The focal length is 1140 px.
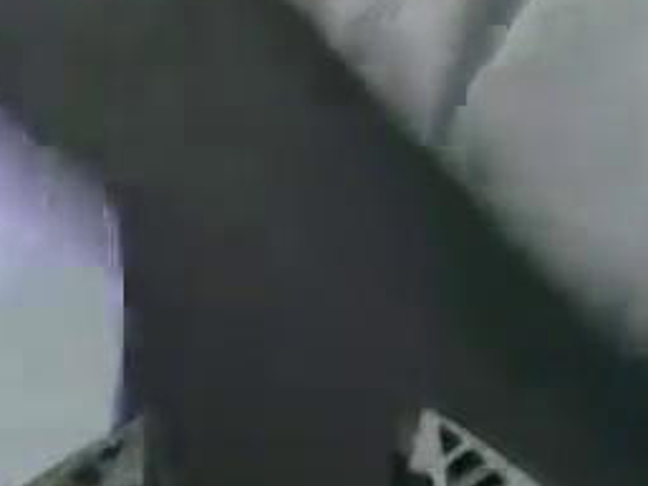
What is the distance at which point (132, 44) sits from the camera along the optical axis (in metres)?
0.533

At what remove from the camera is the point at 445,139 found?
1.961 feet

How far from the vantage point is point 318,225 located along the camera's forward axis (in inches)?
19.50

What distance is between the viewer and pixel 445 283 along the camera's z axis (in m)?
0.506

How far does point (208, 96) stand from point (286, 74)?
59 millimetres

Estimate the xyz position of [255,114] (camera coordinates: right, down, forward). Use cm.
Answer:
(-3.2, -6.0, 53.4)

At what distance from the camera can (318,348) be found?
441mm

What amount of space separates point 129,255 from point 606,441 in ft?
0.689

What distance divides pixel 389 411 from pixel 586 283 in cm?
16.6

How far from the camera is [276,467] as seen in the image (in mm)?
390

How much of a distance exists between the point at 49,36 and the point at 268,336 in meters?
0.180

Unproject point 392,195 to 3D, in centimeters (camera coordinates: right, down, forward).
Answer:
(3.2, -2.2, 53.7)

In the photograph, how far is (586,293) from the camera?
1.814 feet

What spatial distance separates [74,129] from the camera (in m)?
0.469

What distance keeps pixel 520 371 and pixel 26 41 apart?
0.843 feet

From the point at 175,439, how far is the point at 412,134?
25.5 centimetres

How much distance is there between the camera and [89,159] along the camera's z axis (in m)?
0.460

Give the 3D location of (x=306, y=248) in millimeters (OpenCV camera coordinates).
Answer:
(-7, 2, 482)
